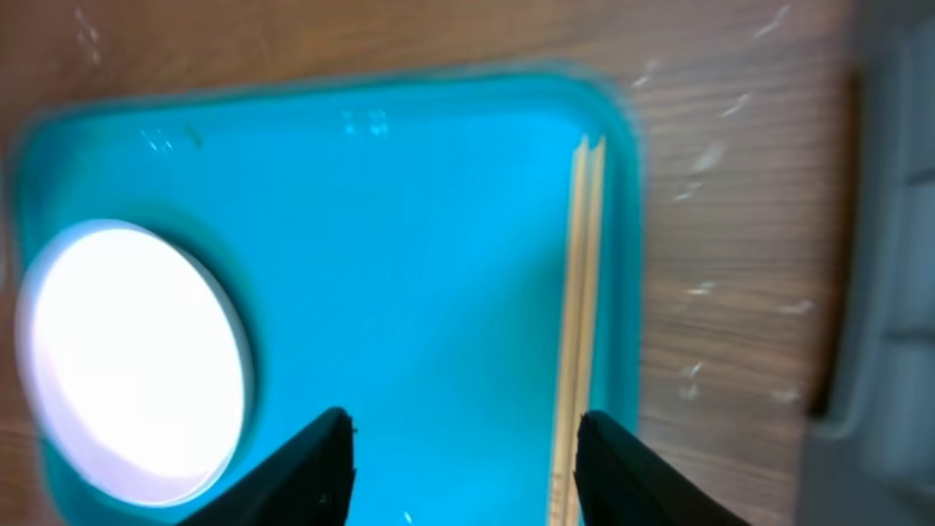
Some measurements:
- How far does the hand have to reach forward to get level with the thin light wooden chopstick at pixel column 560, row 482? Report lengths in inches.
- In the pointing direction, the distance still to close between the jaws and the thin light wooden chopstick at pixel column 560, row 482 is 4.2 inches.
- If you want to line up with the teal tray at pixel column 361, row 197, is it a left or a right move?
- The lateral correction needed for the teal tray at pixel column 361, row 197 is to the left.
- Determine if the end effector, advanced 5 inches along its pointing direction, would still be short of the teal tray at pixel column 361, row 197. Write 1 for yes and 0 for no.
- 1
- What would it take, sideways and vertically, for the arm to point at the thin light wooden chopstick at pixel column 560, row 482? Report lengths in inches.
- Lining up the fingers on the thin light wooden chopstick at pixel column 560, row 482 means moving them 2.0 inches to the right and 5.5 inches down.
